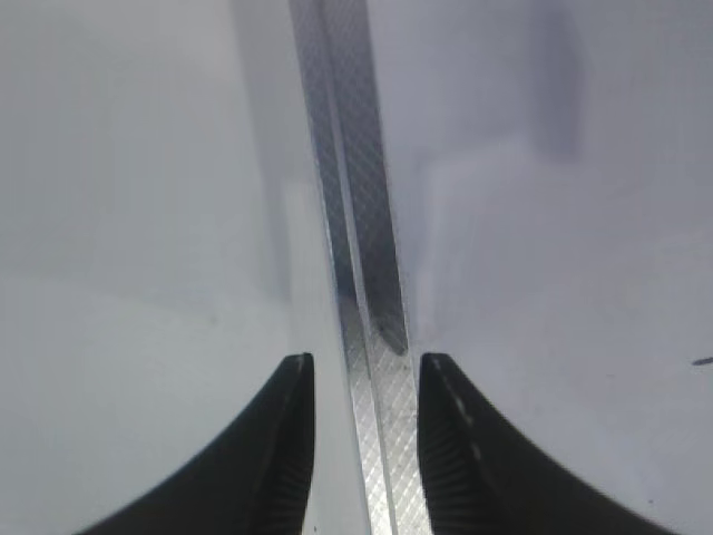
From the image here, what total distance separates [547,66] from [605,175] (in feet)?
0.10

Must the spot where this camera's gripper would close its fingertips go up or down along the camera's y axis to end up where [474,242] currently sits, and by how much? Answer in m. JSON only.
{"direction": "up", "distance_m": 0.037}

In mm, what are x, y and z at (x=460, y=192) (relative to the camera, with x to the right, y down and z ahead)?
(25, -14, 131)

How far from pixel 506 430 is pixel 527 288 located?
5.6cm

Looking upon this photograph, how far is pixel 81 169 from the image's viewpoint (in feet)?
0.44

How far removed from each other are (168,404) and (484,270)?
89 mm

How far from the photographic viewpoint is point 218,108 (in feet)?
0.43

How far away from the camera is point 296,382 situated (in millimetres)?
100

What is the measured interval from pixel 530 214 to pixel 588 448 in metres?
0.06

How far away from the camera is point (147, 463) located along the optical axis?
0.487 feet

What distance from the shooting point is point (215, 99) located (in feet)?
0.43

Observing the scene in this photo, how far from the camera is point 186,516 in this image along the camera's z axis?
6.3cm

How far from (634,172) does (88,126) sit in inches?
5.11

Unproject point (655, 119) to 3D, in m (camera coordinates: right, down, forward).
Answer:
(0.069, -0.030, 0.127)

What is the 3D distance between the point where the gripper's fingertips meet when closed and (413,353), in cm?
2.4

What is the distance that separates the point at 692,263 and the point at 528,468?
0.08m

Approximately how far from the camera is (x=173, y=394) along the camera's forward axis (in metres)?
0.14

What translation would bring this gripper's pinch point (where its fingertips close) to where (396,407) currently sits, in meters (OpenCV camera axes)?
(0.008, 0.006, 0.022)

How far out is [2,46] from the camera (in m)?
0.13

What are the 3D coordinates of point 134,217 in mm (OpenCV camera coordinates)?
(-55, -8, 136)

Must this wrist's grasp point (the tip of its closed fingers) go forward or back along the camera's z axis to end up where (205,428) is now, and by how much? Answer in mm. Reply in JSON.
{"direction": "forward", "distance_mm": 26}

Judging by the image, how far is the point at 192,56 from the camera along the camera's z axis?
0.13 meters
